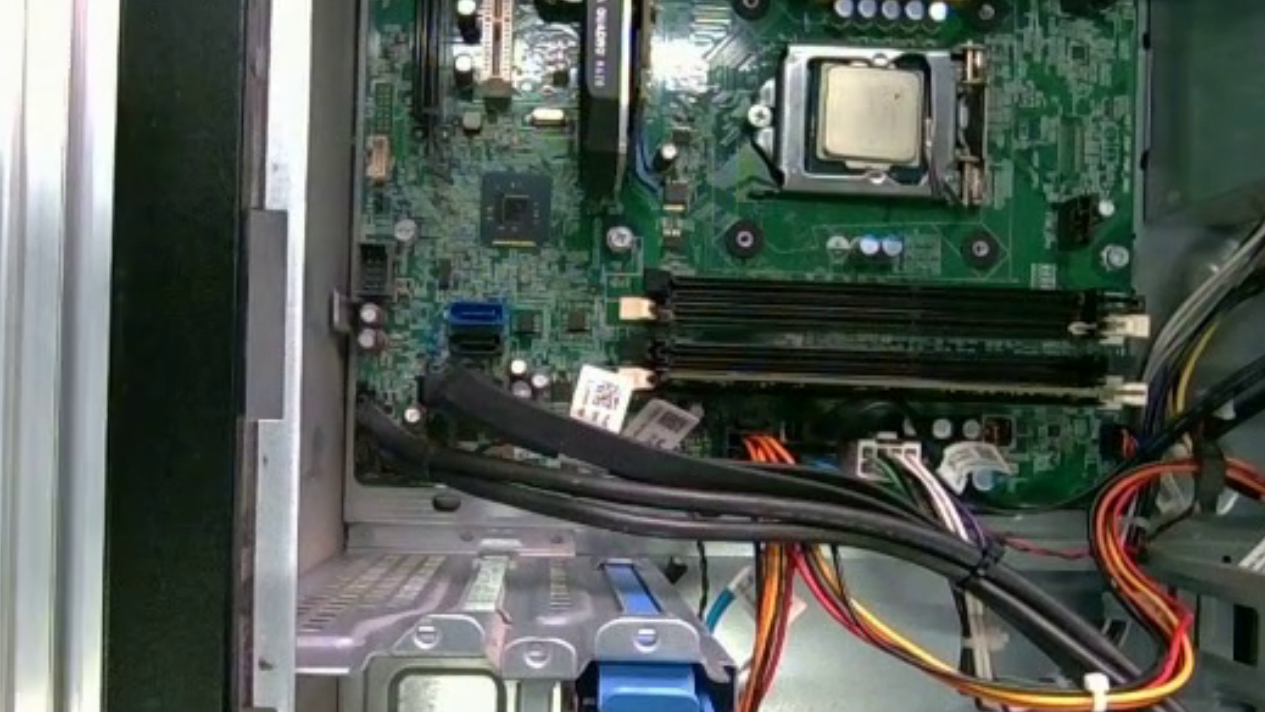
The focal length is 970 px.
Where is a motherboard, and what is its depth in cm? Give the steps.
Pixel: (751, 125)
Endpoints: (360, 165), (1137, 169)
Size in the image = sqrt((1137 - 360)^2 + (169 - 165)^2) = 777 px
Physical size ≈ 24.6 cm
Distance = focal length * physical size / size in the image = 970 * 24.6 / 777 = 30.7 cm
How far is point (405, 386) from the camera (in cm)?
29.6
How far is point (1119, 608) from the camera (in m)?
0.282
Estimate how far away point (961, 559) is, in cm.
23.9
